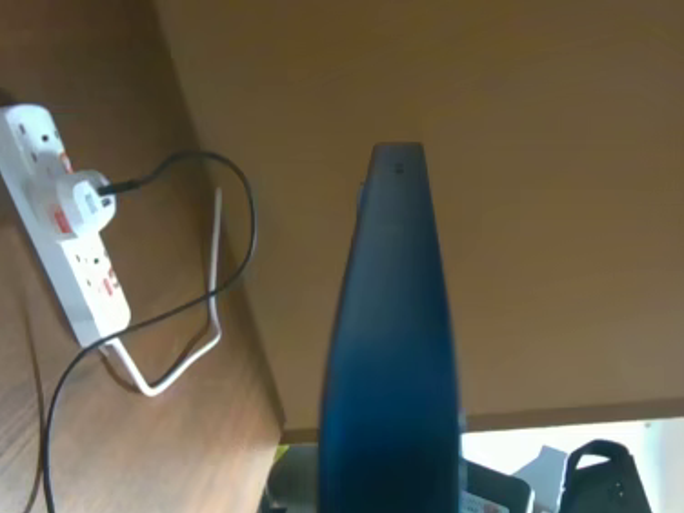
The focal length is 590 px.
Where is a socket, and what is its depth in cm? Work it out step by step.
Location: (22, 135)
Edges: (9, 107), (110, 333)
Span in the image = √((110 - 9)² + (333 - 107)²) = 248 px
True span ≈ 19.9 cm
Depth = focal length · true span / span in the image = 590 · 19.9 / 248 = 47.3 cm
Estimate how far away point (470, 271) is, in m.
0.922
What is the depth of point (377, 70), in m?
0.794
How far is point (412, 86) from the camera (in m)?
0.800
